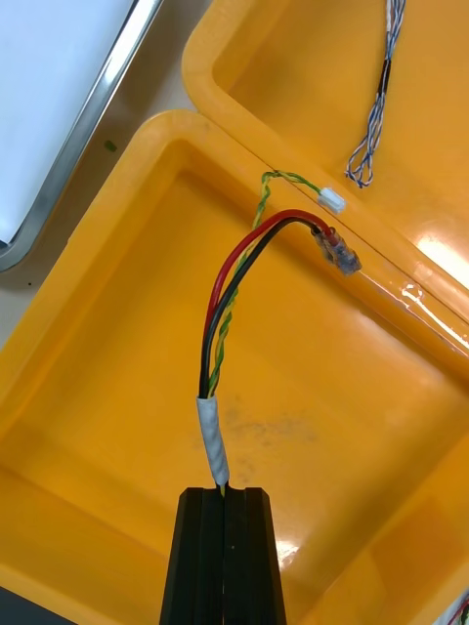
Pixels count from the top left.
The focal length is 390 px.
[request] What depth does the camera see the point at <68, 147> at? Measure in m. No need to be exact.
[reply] about 0.23 m
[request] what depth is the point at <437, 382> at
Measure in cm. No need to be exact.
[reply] about 30 cm
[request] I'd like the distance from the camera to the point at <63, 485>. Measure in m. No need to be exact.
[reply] about 0.30 m
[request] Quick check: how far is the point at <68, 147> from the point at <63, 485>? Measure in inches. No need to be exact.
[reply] about 10 in
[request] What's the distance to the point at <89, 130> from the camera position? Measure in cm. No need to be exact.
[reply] about 23 cm
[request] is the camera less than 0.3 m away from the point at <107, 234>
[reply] yes
